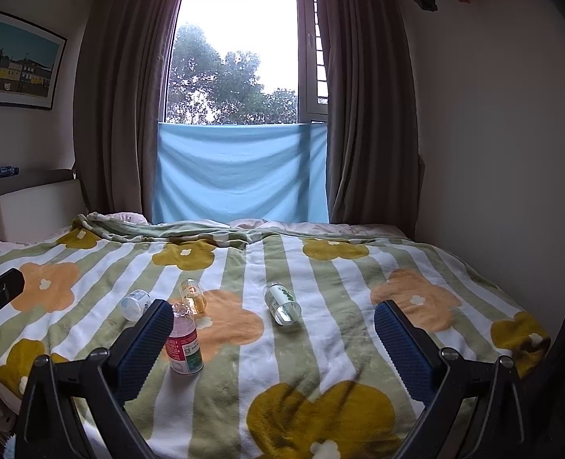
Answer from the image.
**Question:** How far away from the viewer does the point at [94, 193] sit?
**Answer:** Approximately 110.7 cm.

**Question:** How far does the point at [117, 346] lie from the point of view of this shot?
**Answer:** Approximately 6.4 cm.

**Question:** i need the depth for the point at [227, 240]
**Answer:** Approximately 93.0 cm.

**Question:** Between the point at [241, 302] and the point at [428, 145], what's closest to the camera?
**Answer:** The point at [241, 302].

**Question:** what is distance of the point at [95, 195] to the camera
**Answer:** Approximately 111.2 cm.

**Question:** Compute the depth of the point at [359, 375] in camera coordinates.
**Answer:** Approximately 36.3 cm.

